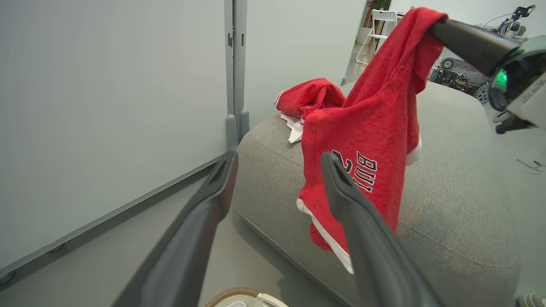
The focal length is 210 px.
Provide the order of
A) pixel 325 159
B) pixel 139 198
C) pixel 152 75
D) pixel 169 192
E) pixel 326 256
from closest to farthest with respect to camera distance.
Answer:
pixel 325 159 < pixel 326 256 < pixel 152 75 < pixel 139 198 < pixel 169 192

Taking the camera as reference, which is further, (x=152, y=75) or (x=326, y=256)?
(x=152, y=75)

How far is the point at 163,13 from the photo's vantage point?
1.503 ft

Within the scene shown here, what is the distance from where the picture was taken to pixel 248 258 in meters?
0.56

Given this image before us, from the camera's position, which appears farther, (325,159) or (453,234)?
(453,234)

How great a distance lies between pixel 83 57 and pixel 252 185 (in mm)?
417

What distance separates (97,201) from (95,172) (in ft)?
0.28

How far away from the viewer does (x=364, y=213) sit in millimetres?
70

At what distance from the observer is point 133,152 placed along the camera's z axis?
537 mm

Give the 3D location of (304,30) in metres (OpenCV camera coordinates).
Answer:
(0.133, -0.491, 0.875)

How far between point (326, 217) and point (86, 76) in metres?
0.51

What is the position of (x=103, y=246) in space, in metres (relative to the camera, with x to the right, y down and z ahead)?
(-0.458, 0.273, 0.540)

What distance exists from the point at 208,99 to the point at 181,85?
0.327 ft

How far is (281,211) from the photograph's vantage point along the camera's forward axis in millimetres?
422

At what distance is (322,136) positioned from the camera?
0.23 meters

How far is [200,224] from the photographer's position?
0.222 feet

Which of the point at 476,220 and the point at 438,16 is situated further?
the point at 476,220

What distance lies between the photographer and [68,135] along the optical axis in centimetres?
41.1

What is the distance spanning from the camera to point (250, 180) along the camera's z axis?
46.2 cm

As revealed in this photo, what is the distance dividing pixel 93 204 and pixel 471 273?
75.9cm

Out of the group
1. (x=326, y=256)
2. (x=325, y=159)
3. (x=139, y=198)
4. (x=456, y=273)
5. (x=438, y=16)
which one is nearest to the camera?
(x=325, y=159)

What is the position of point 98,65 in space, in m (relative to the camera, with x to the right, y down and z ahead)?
(-0.353, -0.164, 0.405)

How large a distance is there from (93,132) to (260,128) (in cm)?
37.1
